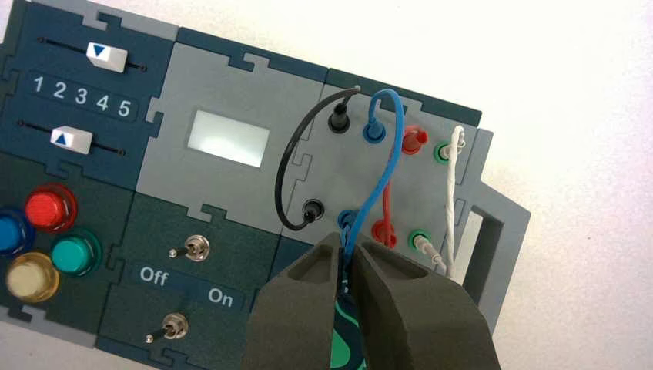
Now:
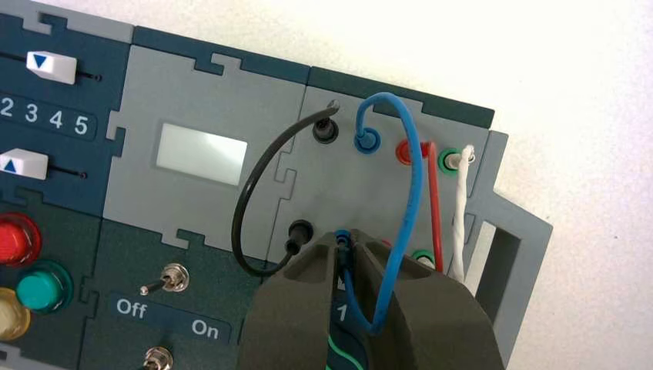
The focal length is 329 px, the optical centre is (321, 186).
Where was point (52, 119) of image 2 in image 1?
[99, 102]
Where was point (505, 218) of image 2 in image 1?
[490, 203]
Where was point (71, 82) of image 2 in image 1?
[121, 70]
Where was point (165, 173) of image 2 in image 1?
[195, 154]
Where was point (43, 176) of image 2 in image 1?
[87, 151]
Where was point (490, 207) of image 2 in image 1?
[478, 194]
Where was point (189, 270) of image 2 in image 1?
[209, 241]
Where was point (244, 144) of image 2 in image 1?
[267, 131]
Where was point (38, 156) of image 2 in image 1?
[84, 133]
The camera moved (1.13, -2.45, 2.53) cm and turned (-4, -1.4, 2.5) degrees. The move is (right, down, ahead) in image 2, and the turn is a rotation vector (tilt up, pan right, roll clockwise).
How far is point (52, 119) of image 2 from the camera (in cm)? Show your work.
Match in image 1: (99, 102)
Lens distortion: small
Corrected for the turn = (99, 102) rotated by (4, 1.4, -2.5) degrees = (102, 88)
Shift in x = 102 - 52 = 50 px
Pixels from centre = 102 - 321 = -219 px
Depth = (focal length × move right - pixels from centre × move ahead) / shift = (329 × 1.13 - (-219) × 2.53) / 50 = (371.77 - (-554.07)) / 50 = 925.84 / 50 = 18.5 cm
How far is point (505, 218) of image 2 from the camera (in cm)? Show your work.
Match in image 1: (490, 203)
Lens distortion: small
Corrected for the turn = (490, 203) rotated by (4, 1.4, -2.5) degrees = (500, 172)
Shift in y = 172 - 218 = -46 px
Pixels from centre = 172 - 186 = -14 px
Depth = (focal length × move down - pixels from centre × move ahead) / shift = (329 × (-2.45) - (-14) × 2.53) / (-46) = (-806.05 - (-35.42)) / (-46) = -770.63 / (-46) = 16.8 cm
